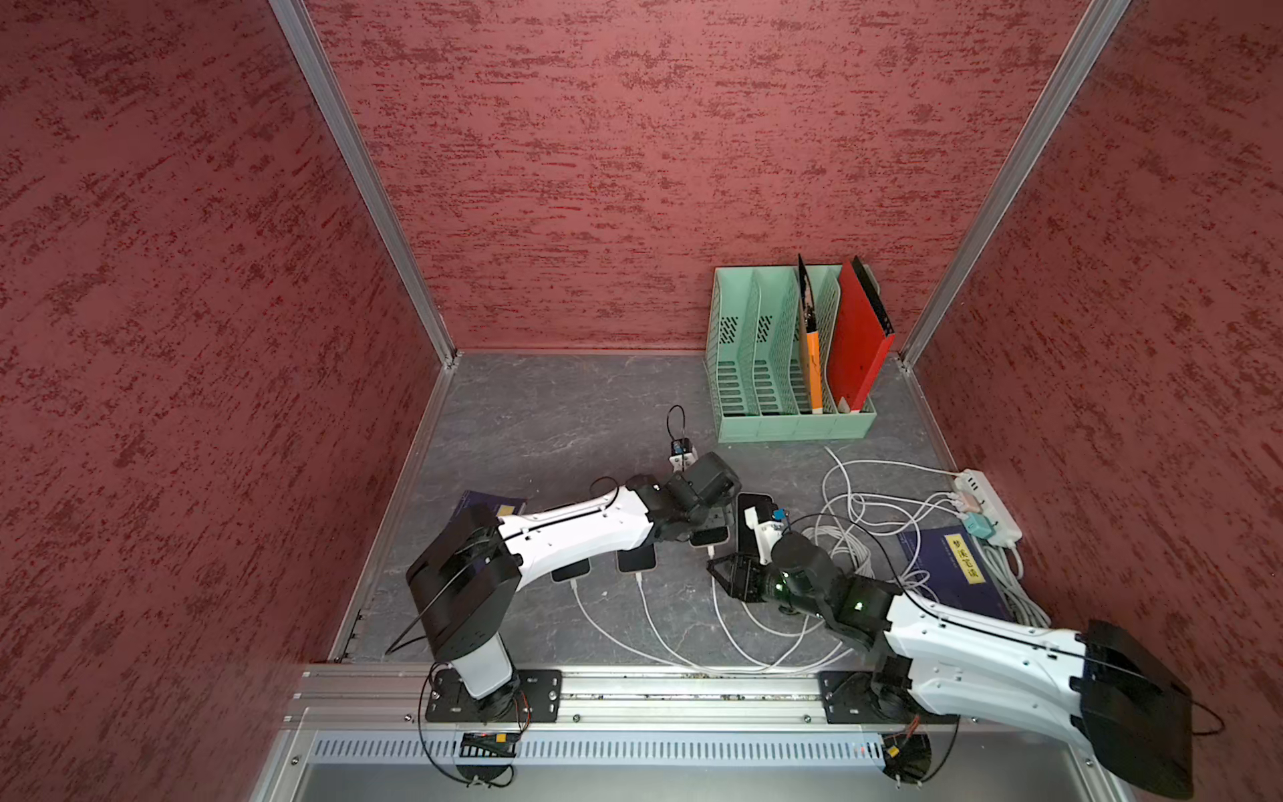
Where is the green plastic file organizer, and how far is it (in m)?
(758, 385), 1.156 m
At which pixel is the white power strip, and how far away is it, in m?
(1005, 530), 0.901 m
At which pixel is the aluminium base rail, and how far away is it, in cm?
(341, 738), 71.8 cm
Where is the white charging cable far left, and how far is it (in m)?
(592, 621), 0.827 m
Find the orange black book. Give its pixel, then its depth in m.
(811, 346), 0.864 m
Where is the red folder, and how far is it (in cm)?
(865, 348), 86.6 cm
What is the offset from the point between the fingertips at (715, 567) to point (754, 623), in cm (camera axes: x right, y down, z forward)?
6.7, 9.9, 1.4
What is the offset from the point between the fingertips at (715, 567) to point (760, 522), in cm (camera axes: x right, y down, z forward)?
6.5, -8.8, -5.2
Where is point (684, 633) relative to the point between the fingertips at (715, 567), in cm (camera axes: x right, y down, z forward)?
-5.1, 11.6, 1.1
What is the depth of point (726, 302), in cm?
105.9
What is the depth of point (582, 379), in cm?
118.1
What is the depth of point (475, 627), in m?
0.45
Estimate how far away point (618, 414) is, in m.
1.11
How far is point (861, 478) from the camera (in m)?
1.01
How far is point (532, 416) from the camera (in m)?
1.11
